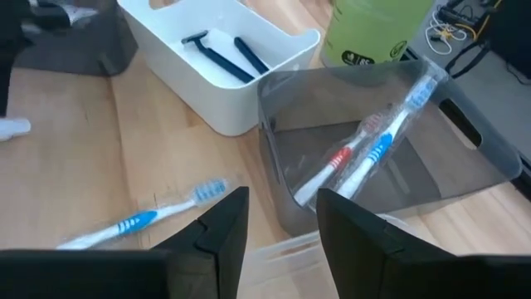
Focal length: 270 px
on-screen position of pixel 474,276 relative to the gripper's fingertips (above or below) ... below
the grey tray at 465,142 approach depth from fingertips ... 151 millimeters
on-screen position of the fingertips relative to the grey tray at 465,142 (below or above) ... below
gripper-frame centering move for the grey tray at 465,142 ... 186 millimeters right, 28 millimeters down
